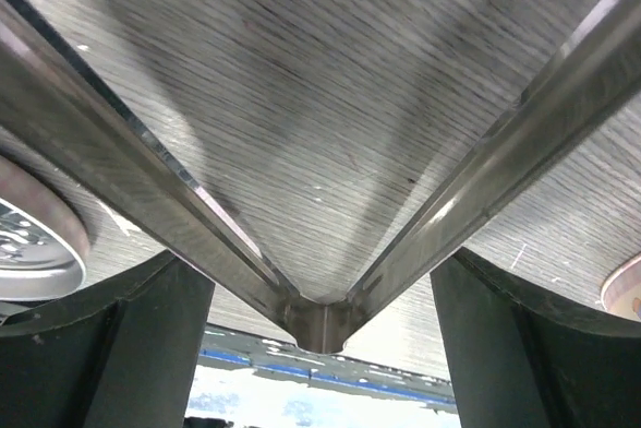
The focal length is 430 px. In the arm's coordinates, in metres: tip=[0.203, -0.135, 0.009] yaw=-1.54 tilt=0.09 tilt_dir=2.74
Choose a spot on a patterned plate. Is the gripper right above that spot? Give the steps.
Patterned plate: at (35, 244)
Going straight down, the gripper lands at: (323, 234)
Offset right in the picture: about -0.119 m
Offset up in the picture: about -0.024 m
Picture right, in the arm's axes = (cos(yaw), sin(yaw)) = (cos(-1.54), sin(-1.54)) = (0.031, -1.000)
Picture up, in the arm's axes = (-sin(yaw), cos(yaw)) = (1.000, 0.031)
Move = offset right * picture right + offset up * picture up = -0.119 * (0.031, -1.000) + (-0.024) * (1.000, 0.031) = (-0.028, 0.118) m
New position = tip + move = (0.203, -0.135) + (-0.028, 0.118) = (0.175, -0.017) m
Distance to move = sqrt((-0.028)^2 + 0.118^2) = 0.121 m
Lined up (within 0.02 m)? 0.121 >= 0.02, so no
